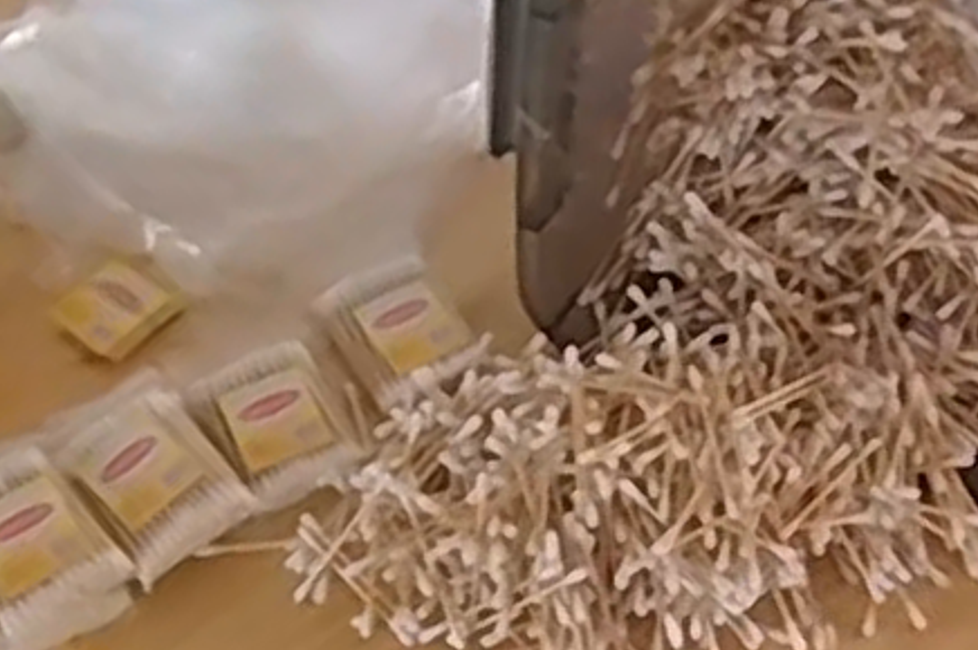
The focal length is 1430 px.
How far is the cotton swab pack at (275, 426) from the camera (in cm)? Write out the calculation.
Endpoints: (245, 356), (336, 486)
Actual size ≈ 7.2 cm
Apparent size = √((336 - 245)² + (486 - 356)²) = 159 px
Distance from the camera = focal length · actual size / apparent size = 1430 · 7.2 / 159 = 64.8 cm
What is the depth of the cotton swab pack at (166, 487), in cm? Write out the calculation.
Endpoints: (101, 401), (203, 550)
Actual size ≈ 7.8 cm
Apparent size = √((203 - 101)² + (550 - 401)²) = 181 px
Distance from the camera = focal length · actual size / apparent size = 1430 · 7.8 / 181 = 61.6 cm
